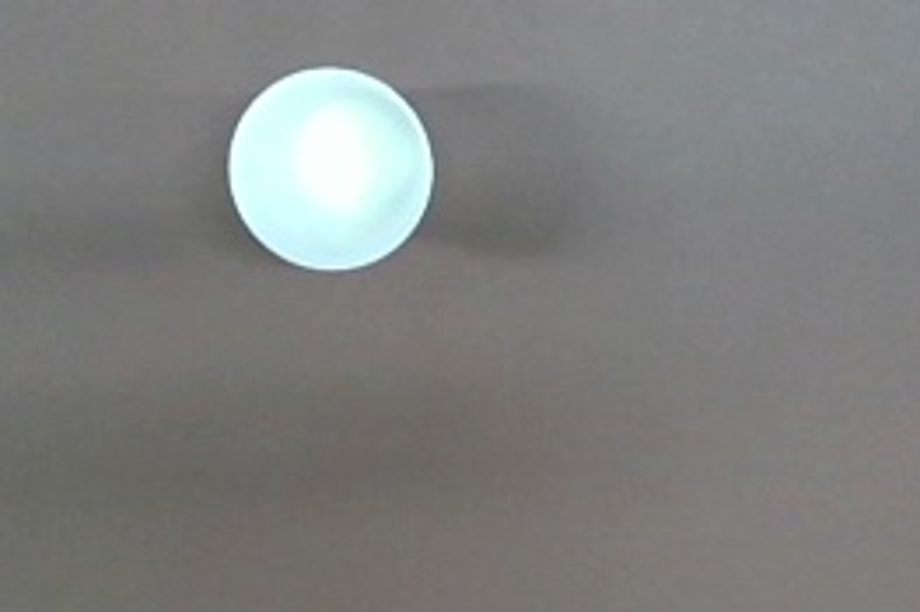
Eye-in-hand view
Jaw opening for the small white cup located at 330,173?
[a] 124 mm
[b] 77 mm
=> b
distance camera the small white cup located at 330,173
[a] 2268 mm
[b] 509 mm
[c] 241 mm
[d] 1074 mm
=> b
